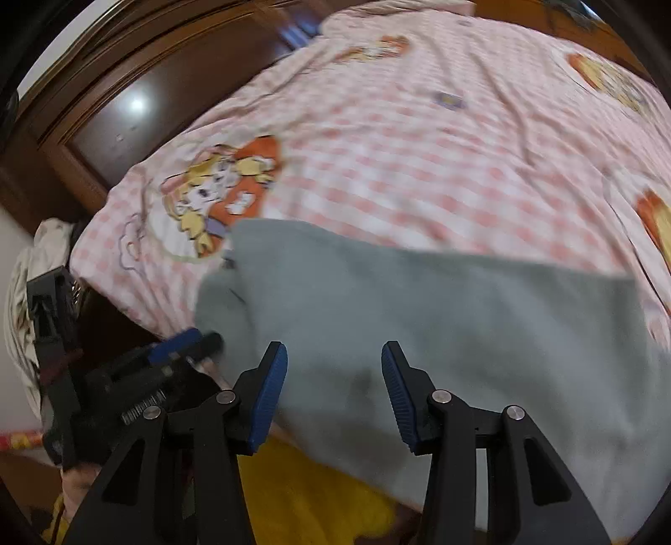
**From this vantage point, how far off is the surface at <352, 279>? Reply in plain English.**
0.194 metres or so.

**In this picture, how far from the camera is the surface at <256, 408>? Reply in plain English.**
That's 0.075 metres.

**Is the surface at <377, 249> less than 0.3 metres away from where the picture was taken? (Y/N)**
Y

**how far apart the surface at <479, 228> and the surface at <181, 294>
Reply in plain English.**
It's about 0.319 metres.

